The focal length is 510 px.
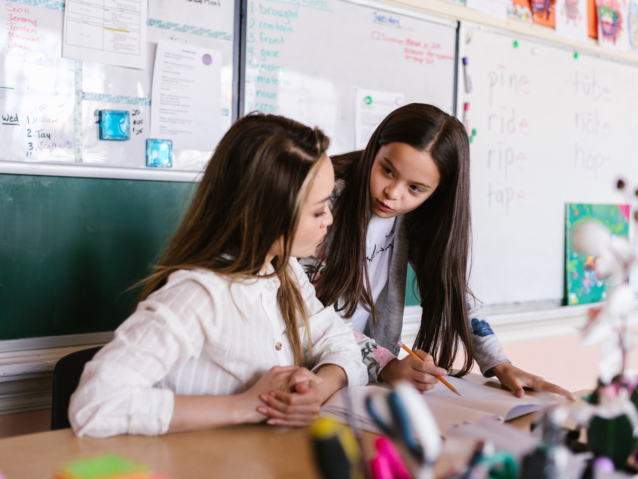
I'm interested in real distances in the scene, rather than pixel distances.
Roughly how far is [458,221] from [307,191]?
572 millimetres

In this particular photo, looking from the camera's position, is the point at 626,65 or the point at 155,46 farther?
the point at 626,65

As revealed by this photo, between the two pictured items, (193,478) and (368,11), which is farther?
(368,11)

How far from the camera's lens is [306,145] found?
2.68ft

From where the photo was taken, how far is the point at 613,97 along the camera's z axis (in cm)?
260

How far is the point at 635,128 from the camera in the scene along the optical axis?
107 inches

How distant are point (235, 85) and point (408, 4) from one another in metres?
0.82

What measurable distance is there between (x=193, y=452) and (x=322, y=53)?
150 cm

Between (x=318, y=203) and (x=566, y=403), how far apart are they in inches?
21.0

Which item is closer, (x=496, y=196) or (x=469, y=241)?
(x=469, y=241)

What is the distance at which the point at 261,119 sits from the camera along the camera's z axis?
2.72ft

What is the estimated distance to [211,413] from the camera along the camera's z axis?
2.27ft

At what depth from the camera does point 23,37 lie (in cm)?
129

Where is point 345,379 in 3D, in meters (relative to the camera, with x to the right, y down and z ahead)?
(0.05, 0.24, 0.88)

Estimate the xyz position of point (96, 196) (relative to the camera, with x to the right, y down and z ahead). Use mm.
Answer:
(-616, -119, 1406)

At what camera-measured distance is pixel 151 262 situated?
1495mm

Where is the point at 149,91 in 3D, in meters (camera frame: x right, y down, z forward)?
(-0.49, -0.42, 1.46)

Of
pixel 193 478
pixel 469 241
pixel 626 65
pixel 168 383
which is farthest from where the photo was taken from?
pixel 626 65

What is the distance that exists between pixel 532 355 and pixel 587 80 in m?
1.36

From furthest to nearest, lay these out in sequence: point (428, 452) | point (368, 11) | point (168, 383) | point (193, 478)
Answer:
point (368, 11), point (168, 383), point (193, 478), point (428, 452)

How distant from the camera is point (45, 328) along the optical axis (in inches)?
53.5

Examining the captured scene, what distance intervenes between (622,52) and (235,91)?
2.09 metres

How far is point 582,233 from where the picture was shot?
1.33 feet
